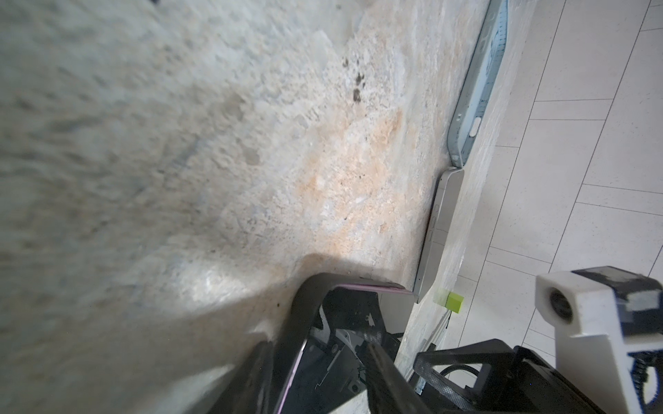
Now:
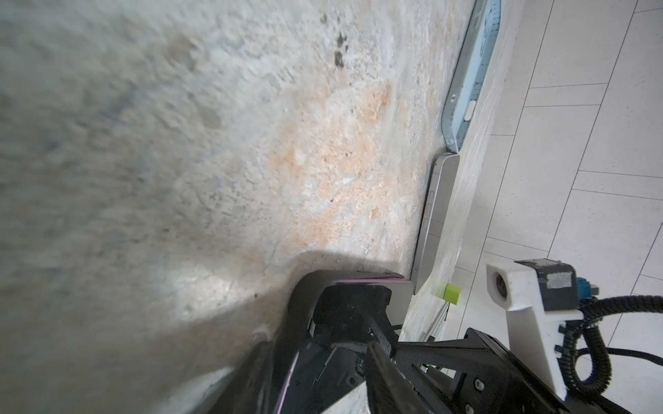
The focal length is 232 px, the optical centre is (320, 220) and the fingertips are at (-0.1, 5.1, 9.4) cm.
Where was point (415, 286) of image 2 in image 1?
[418, 295]
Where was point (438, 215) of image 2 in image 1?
[442, 224]
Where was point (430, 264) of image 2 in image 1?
[433, 273]
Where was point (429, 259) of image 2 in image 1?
[433, 268]
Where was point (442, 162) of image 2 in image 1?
[447, 178]
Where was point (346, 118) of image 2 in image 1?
[361, 145]
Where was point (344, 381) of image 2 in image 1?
[347, 388]
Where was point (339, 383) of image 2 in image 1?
[341, 389]
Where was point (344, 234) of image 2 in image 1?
[355, 248]
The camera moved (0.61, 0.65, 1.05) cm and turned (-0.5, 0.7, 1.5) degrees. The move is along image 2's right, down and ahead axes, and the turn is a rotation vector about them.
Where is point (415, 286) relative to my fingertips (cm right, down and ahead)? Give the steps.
Match in image 1: (418, 295)
Lens distortion: small
Corrected for the turn = (418, 295) rotated by (0.5, -0.7, -1.5) degrees = (416, 290)
Parallax in y = 290 - 286 = 4 px, too small to triangulate
Estimated depth ≈ 25.7 cm
Right of the camera ≈ 10.6 cm
Down from the camera ≈ 6.9 cm
Offset = (right, down, depth) - fingertips = (10.6, 6.9, 25.7) - (-0.1, 5.1, 9.4) = (10.7, 1.8, 16.3) cm
Between the fingers? no
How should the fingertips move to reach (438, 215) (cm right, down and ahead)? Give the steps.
Match in image 1: (442, 224)
Lens distortion: small
Corrected for the turn = (442, 224) rotated by (0.5, -0.7, -1.5) degrees = (438, 219)
Parallax in y = 219 - 215 = 4 px, too small to triangulate
Estimated depth ≈ 24.9 cm
Right of the camera = (x - centre x) * depth / focal length = (438 - 320) * 24.9 / 232 = 12.7 cm
Down from the camera = (y - centre y) * depth / focal length = (215 - 220) * 24.9 / 232 = -0.5 cm
Offset = (right, down, depth) - fingertips = (12.7, -0.5, 24.9) - (-0.1, 5.1, 9.4) = (12.8, -5.6, 15.5) cm
Between the fingers? no
